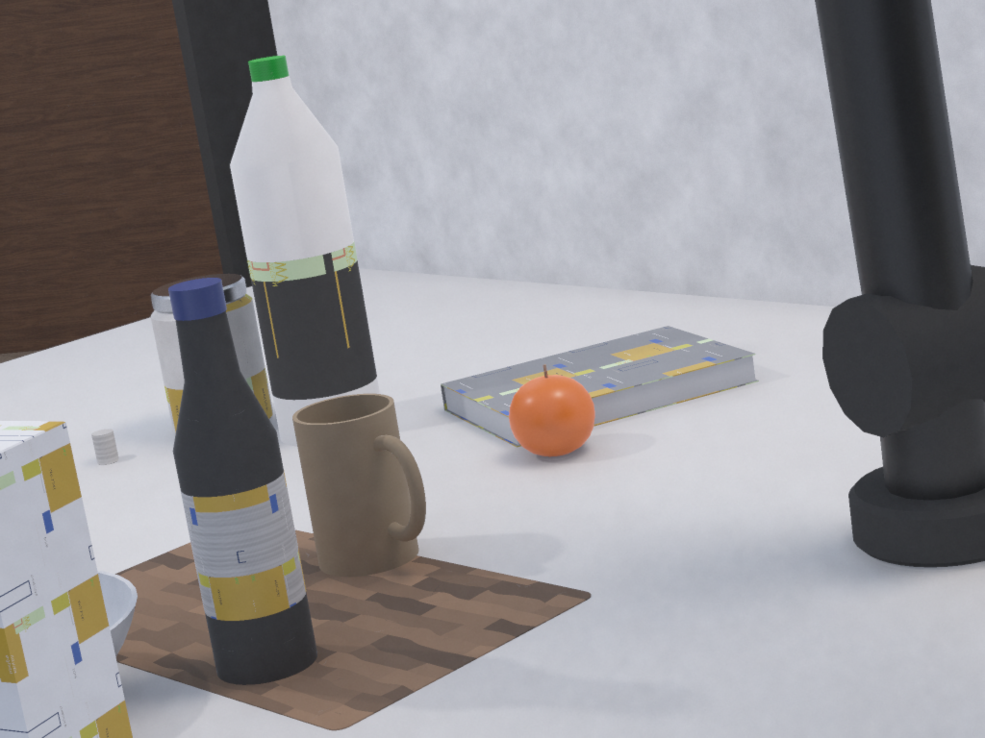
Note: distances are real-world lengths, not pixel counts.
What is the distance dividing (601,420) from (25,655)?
67.6 cm

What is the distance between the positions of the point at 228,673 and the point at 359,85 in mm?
1185

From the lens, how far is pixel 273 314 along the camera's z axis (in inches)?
61.97

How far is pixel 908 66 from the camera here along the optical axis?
110.5cm

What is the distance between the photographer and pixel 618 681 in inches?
41.62

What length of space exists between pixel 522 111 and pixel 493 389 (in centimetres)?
51.6

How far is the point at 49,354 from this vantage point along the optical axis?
2.097 m

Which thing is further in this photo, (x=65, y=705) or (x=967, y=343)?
(x=967, y=343)

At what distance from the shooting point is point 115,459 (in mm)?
1637

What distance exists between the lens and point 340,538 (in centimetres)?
127.2

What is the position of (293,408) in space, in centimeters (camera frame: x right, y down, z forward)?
(-16.1, 3.2, 159.2)

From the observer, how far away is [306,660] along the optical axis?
3.734 feet

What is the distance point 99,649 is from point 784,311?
95.2 cm

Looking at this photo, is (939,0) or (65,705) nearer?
(65,705)

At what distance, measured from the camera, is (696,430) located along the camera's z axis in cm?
148.1

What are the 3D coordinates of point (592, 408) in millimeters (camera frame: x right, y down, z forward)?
(74, 30, 1457)

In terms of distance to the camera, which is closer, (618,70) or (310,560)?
(310,560)
